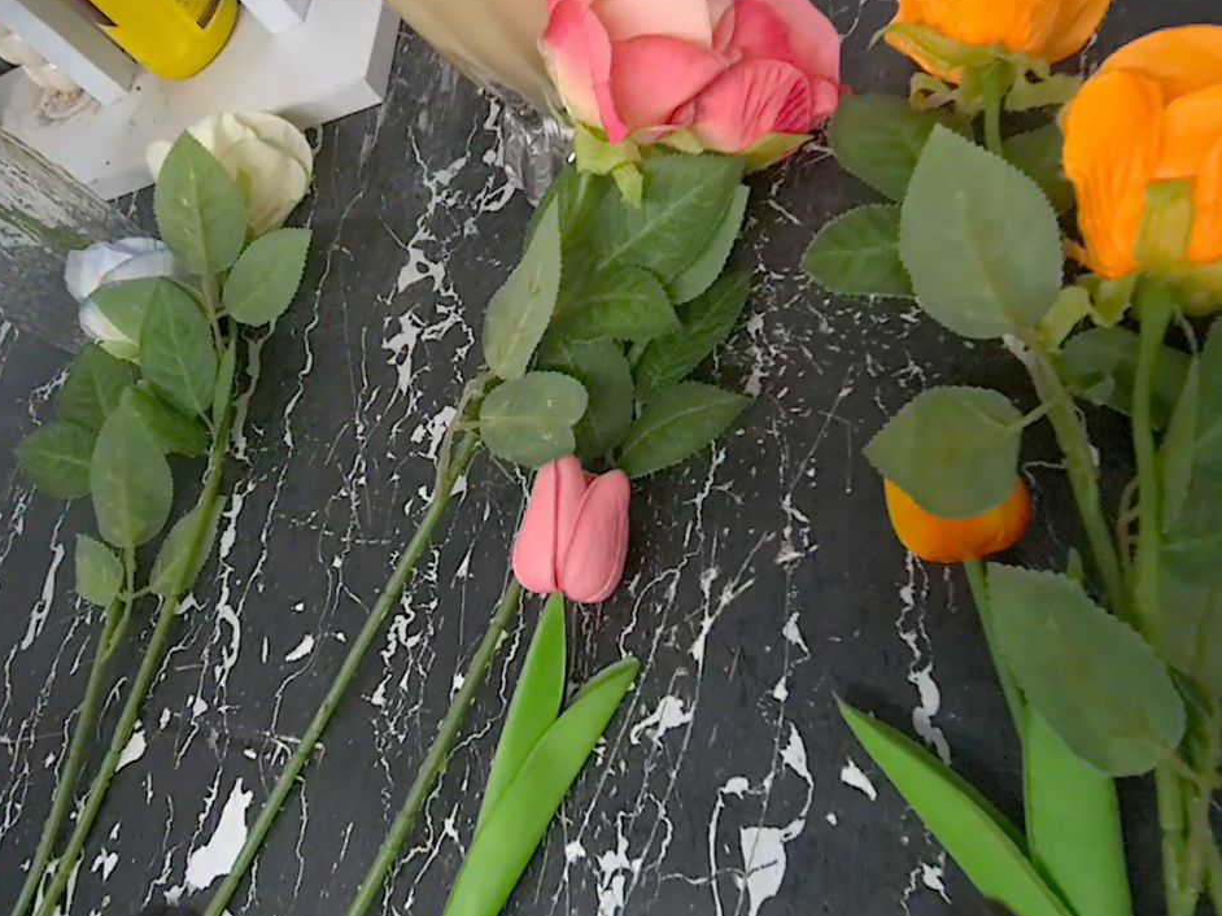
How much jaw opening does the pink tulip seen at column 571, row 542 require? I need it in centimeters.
3.4cm

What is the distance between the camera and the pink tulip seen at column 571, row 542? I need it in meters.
0.282m

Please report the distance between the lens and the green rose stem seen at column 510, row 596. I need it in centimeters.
31.2cm

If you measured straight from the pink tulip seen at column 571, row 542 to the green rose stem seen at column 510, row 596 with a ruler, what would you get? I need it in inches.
1.7in

